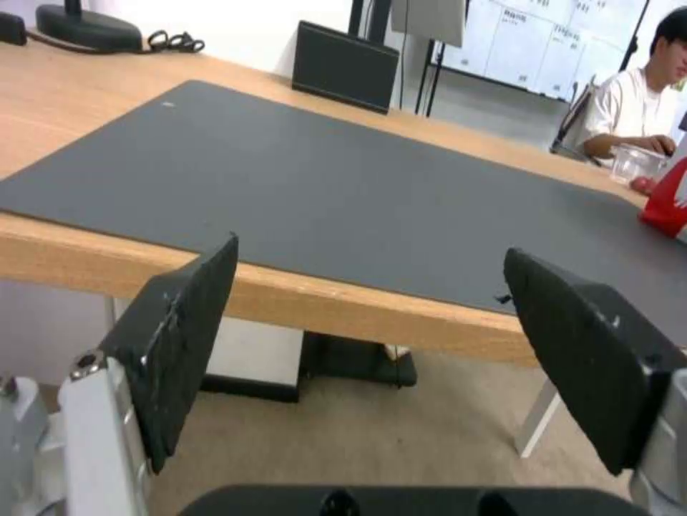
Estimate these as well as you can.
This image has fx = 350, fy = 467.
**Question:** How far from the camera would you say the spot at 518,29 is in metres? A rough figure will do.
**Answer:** roughly 2.73m

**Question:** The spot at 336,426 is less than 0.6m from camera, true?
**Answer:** no

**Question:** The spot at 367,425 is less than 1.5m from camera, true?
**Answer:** yes

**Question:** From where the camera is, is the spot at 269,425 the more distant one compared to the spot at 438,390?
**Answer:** no

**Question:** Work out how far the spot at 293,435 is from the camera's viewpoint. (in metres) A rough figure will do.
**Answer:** roughly 1.09m

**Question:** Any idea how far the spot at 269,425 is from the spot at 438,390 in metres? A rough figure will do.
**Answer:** roughly 0.68m

